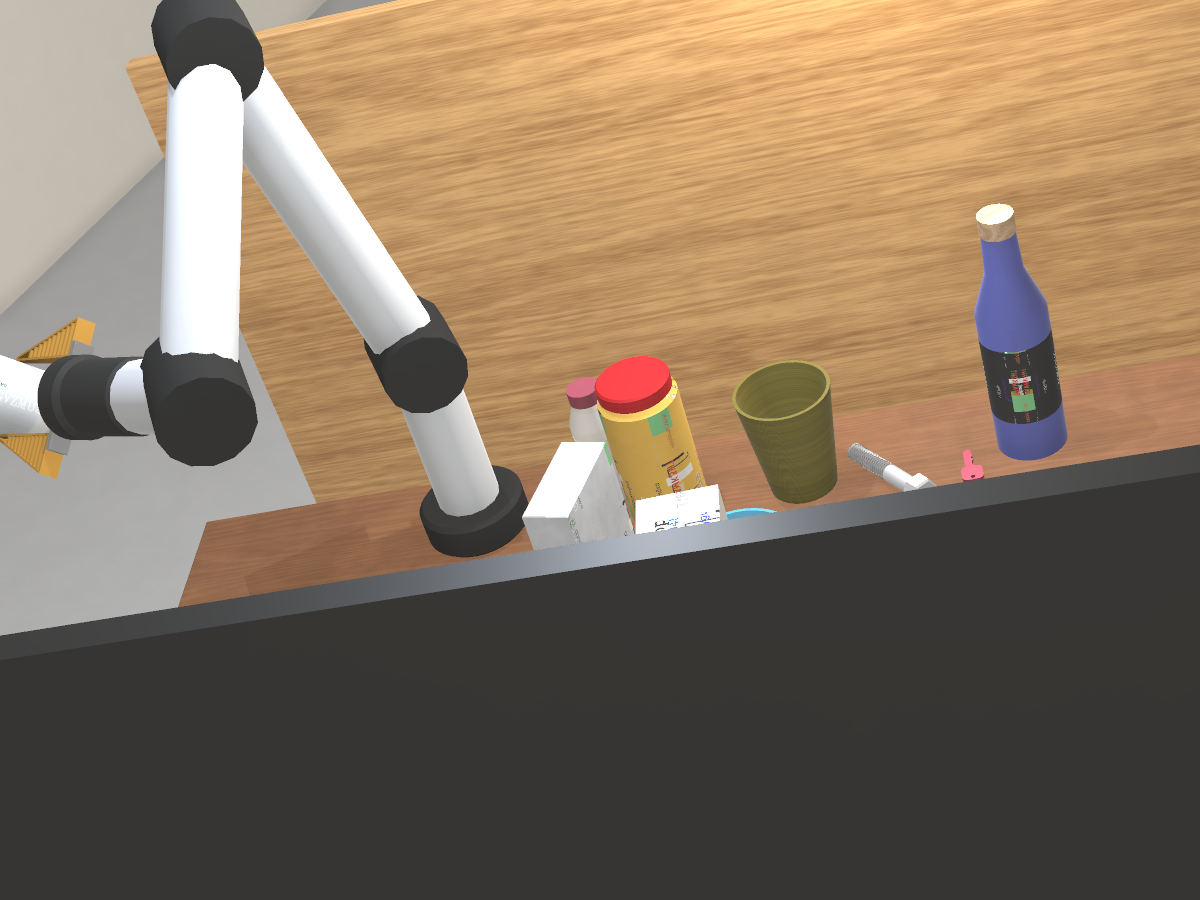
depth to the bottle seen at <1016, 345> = 167 centimeters
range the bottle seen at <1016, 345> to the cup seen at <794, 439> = 20 centimeters
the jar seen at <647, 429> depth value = 173 centimeters
